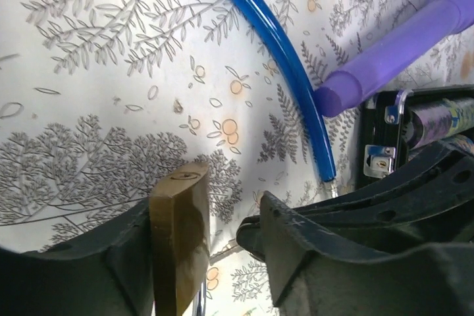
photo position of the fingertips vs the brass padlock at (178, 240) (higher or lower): higher
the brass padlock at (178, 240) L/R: left
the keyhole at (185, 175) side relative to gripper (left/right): left
